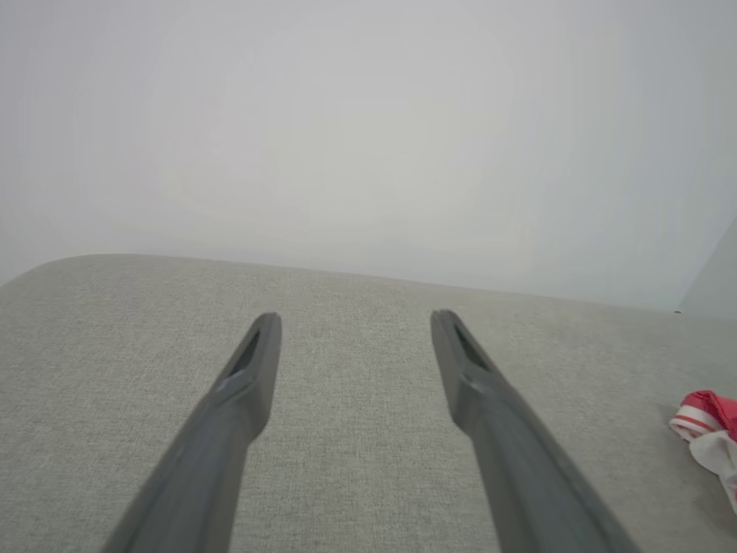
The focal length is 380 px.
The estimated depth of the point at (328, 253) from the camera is 611 mm.
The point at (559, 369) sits 341 mm from the camera.
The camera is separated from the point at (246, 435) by 79 mm.
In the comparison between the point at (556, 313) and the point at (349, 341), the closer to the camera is the point at (349, 341).
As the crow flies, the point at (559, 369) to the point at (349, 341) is 188 mm.
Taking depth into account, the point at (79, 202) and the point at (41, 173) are 59 mm apart.
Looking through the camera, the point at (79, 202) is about 530 mm away.
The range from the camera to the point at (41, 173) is 504 mm.
